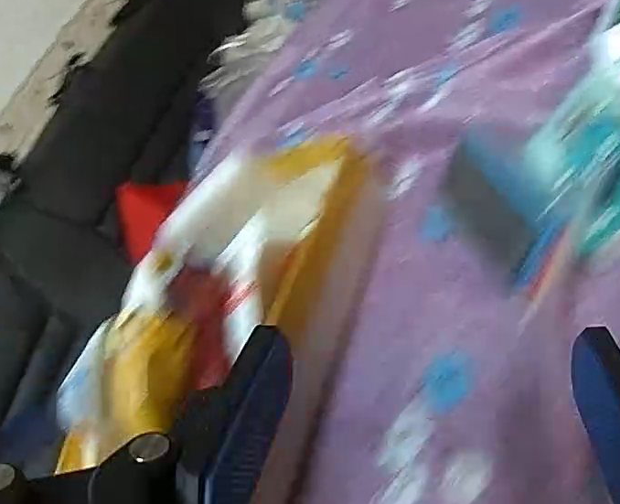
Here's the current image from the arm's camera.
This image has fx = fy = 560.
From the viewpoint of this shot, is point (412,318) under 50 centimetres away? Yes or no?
yes
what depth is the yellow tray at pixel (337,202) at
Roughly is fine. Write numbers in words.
twenty-eight centimetres
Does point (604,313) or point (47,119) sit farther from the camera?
point (47,119)
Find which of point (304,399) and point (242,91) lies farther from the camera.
point (242,91)
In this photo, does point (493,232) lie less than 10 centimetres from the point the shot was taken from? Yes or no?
no
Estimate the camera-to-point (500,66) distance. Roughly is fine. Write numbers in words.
twenty-seven centimetres
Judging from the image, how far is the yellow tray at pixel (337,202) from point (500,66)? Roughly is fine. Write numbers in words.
eleven centimetres
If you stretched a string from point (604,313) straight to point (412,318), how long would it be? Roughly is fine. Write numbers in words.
nine centimetres
